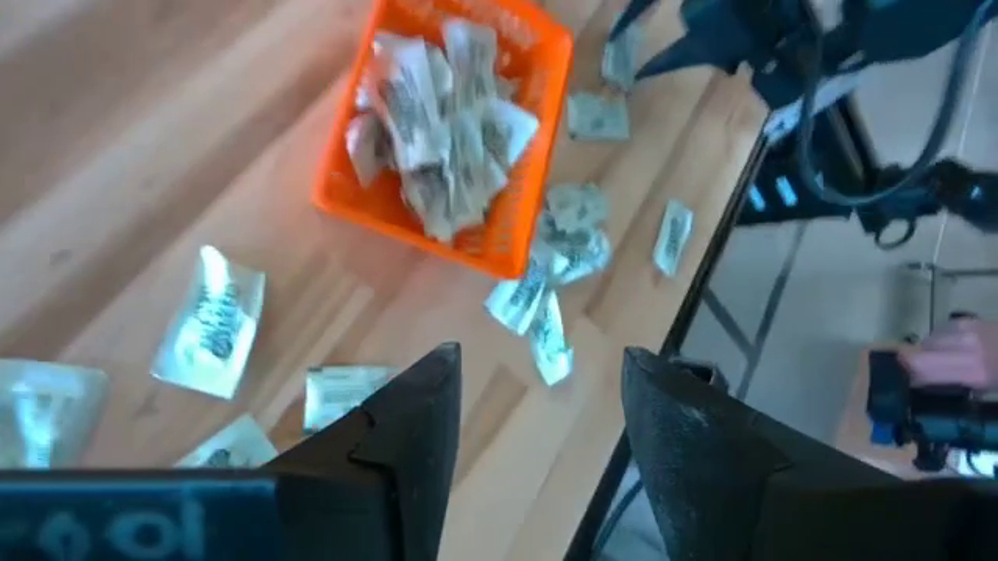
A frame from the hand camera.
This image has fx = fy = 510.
(1) Left of the end effector or right of it, where's the orange tray @ (490, 248)?
Solution: That's left.
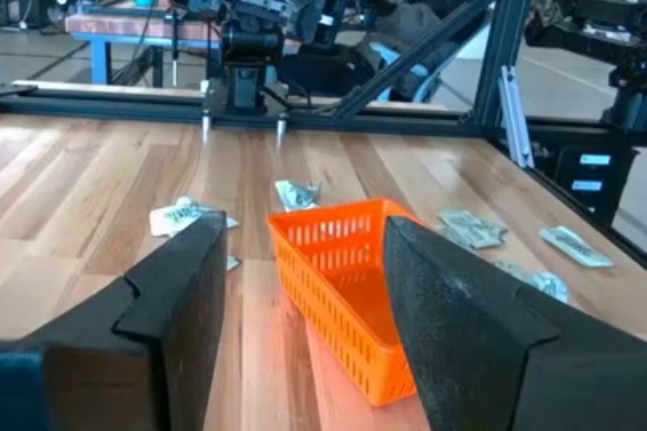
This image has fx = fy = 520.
(2) Left of the end effector or right of it, where's the orange bin @ (329, 237)?
Solution: That's right.
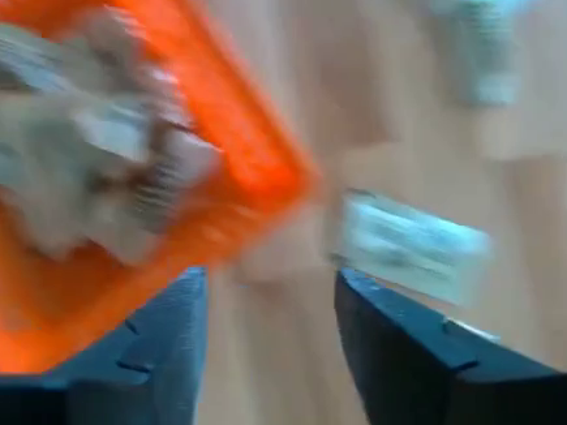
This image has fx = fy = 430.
(3) Left of the end effector or right of it, where's the orange tray @ (34, 307)?
Solution: That's left.
